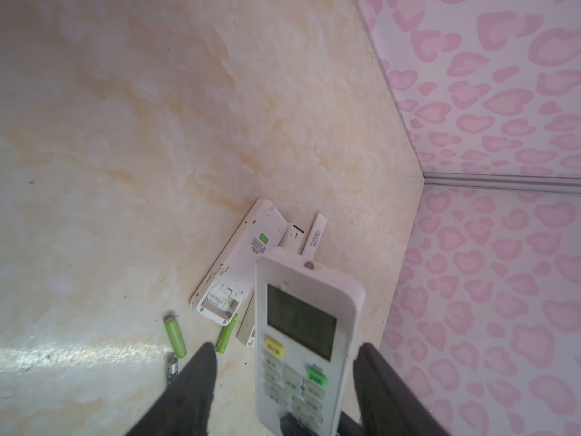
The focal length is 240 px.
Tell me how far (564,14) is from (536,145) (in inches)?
12.07

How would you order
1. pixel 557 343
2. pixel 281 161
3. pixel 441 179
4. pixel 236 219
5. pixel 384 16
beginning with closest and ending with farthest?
pixel 236 219 → pixel 281 161 → pixel 384 16 → pixel 557 343 → pixel 441 179

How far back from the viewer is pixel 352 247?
49.8cm

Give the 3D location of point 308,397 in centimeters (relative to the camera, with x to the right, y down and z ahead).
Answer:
(0.9, 9.0, 13.0)

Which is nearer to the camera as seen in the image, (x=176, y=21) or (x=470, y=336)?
(x=176, y=21)

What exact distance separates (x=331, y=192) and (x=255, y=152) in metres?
0.171

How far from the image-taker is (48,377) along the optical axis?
0.574 ft

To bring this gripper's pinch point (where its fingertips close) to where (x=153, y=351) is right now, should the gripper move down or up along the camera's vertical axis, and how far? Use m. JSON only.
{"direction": "down", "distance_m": 0.068}

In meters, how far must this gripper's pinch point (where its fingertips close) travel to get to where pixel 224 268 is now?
0.174

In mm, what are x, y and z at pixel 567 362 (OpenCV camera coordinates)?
(625, 304, 562)

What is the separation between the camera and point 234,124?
10.13 inches

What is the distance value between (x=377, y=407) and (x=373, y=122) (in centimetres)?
48.7

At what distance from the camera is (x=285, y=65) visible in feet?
0.977

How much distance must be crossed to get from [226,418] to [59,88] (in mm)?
365

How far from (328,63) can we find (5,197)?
37.0 cm

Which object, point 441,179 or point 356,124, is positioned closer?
point 356,124

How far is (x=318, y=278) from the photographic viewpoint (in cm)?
10.3

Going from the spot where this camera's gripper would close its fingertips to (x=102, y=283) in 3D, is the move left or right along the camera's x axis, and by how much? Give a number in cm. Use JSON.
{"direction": "left", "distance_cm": 14.7}

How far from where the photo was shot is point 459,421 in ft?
2.077

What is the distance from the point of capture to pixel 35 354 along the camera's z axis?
0.168 meters

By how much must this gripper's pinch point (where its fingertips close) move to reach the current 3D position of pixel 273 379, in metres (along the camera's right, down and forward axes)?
(-0.007, 0.037, 0.047)

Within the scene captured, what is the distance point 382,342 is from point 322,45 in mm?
788

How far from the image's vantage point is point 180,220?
0.752 feet

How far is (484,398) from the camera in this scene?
0.621 metres

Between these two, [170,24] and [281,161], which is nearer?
[170,24]

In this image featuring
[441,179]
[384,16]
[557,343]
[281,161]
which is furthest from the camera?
[441,179]

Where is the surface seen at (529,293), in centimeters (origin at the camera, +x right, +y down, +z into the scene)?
(60.7, 17.7, 63.0)
